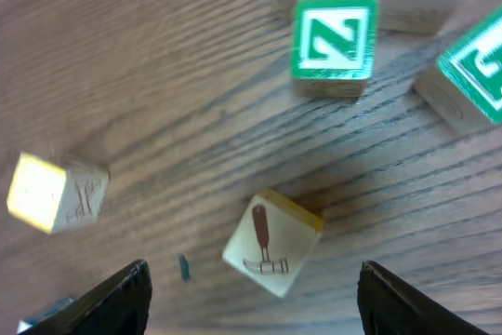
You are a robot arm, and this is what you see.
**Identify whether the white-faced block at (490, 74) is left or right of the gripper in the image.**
right

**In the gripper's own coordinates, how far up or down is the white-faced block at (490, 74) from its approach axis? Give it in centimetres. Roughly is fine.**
6 up

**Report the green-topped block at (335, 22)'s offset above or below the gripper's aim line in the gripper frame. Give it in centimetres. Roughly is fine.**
7 up

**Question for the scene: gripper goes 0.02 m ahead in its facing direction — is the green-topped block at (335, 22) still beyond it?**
Yes

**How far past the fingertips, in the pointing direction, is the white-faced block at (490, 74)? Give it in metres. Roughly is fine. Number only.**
0.03

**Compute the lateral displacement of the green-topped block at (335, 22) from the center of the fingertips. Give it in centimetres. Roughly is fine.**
3 right

